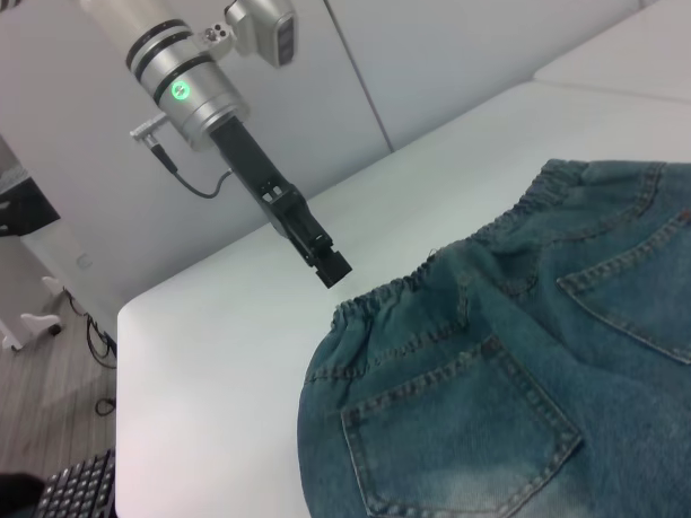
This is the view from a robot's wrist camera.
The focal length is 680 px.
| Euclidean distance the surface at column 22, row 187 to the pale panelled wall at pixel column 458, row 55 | 43.5 inches |
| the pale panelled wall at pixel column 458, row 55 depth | 33.5 inches |
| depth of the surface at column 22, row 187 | 60.6 inches |
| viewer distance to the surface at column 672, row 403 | 12.9 inches |
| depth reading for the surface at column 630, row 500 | 11.9 inches |
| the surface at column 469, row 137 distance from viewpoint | 31.6 inches |
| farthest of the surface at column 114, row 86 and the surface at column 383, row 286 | the surface at column 114, row 86 |
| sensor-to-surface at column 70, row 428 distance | 83.6 inches |
